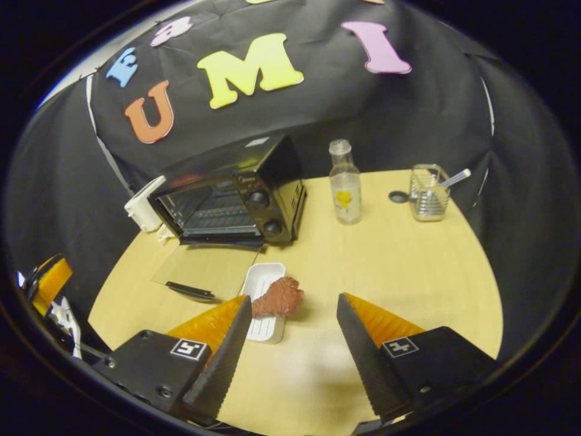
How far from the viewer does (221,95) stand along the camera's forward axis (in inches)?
19.93

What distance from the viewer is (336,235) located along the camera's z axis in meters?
0.405

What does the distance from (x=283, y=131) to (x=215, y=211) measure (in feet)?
1.187

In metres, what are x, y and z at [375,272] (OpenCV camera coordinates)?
(0.149, 0.107, 0.301)

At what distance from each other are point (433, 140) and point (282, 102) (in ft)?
1.719

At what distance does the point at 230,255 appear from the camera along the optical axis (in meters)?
0.417

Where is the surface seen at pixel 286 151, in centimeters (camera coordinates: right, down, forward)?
(-0.9, -18.3, 43.9)

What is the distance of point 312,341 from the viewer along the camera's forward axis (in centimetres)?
23.2

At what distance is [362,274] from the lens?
0.308m

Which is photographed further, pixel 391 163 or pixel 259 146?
pixel 391 163

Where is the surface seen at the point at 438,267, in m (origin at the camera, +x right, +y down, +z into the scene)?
(0.264, 0.097, 0.257)

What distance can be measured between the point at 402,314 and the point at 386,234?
19.3 cm

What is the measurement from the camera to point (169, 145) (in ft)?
2.132

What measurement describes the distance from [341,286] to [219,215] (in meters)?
0.372

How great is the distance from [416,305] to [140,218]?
0.905 meters

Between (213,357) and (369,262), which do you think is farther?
(369,262)

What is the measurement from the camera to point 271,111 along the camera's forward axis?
0.538 metres

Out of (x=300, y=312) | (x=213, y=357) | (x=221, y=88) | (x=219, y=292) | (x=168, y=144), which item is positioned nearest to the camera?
(x=213, y=357)

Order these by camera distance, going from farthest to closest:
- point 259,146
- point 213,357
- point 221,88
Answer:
point 221,88, point 259,146, point 213,357

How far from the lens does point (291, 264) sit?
0.373 metres

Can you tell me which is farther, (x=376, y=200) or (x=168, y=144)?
(x=168, y=144)

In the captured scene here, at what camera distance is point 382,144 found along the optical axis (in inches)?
21.35

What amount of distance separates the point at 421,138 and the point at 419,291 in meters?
0.554
